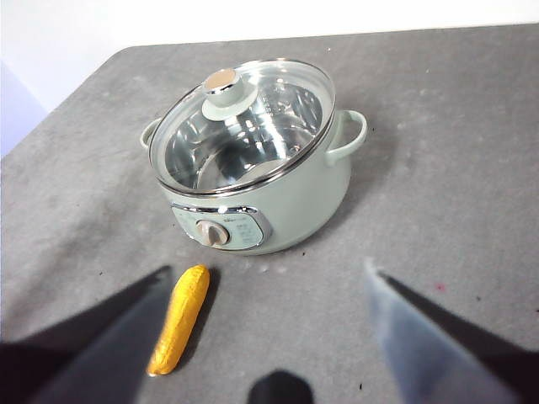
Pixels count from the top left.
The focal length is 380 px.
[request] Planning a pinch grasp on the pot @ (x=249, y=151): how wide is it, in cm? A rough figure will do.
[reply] 23 cm
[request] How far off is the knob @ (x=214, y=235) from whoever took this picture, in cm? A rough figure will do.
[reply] 42 cm
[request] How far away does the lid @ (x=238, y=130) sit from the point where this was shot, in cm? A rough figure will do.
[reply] 52 cm
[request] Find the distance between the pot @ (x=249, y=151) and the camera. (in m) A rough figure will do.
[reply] 0.54 m
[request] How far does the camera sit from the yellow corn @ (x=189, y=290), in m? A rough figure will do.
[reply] 0.45 m
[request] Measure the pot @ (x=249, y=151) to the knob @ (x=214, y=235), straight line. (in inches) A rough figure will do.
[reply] 6 in
